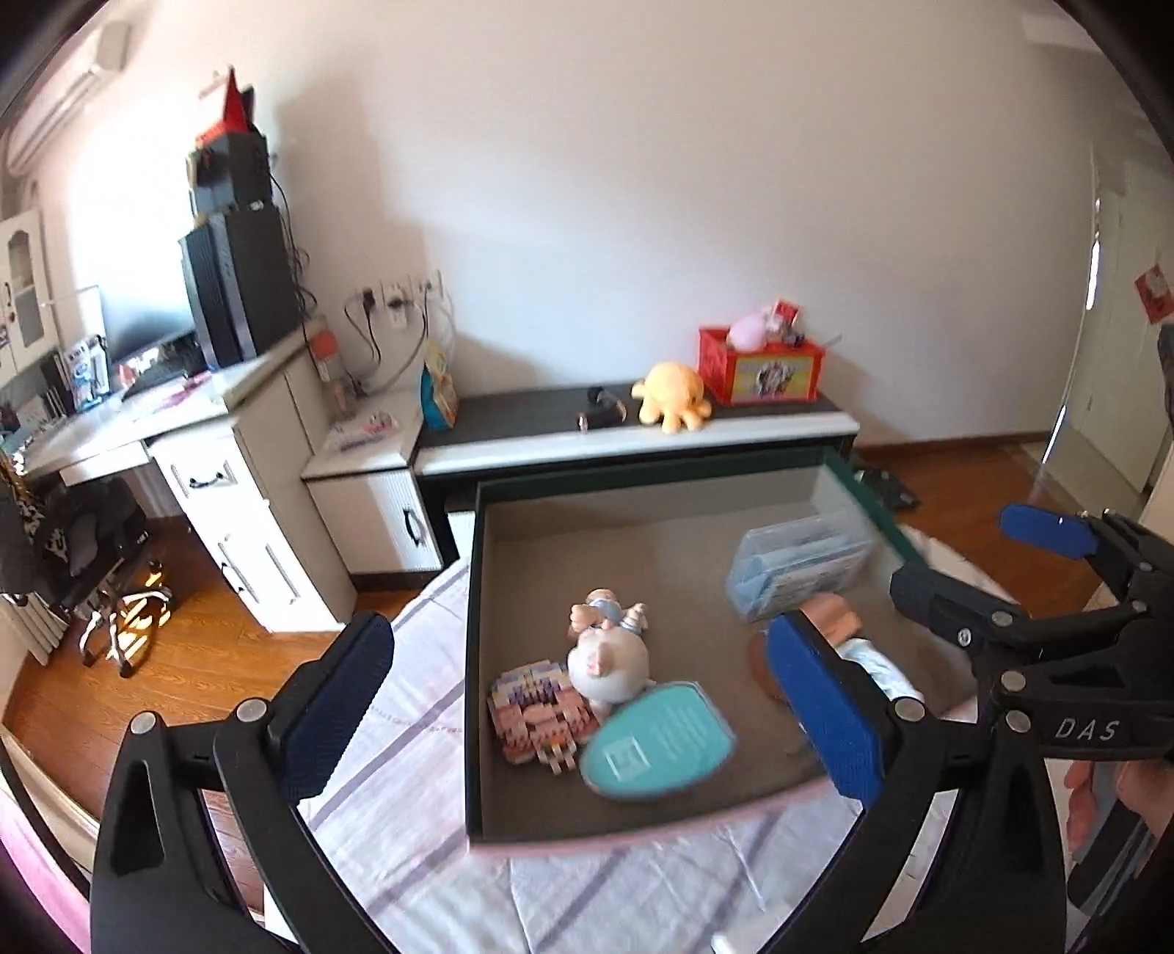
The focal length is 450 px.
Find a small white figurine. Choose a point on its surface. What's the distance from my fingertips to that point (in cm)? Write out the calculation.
Where the fingertips would meet: at (575, 600), depth ≈ 13.1 cm
Small white figurine: at (609, 660), depth ≈ 19.9 cm
Forward = object depth - fingertip depth = 19.9 - 13.1 = 6.8 cm
Right of the fingertips ≈ 1.5 cm
Down from the fingertips ≈ 4.8 cm
Total distance = √(forward² + right² + down²) = √(6.8² + 1.5² + 4.8²) = 8.5 cm
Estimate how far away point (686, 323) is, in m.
1.268
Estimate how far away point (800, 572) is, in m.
0.246
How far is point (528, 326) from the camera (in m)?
1.226
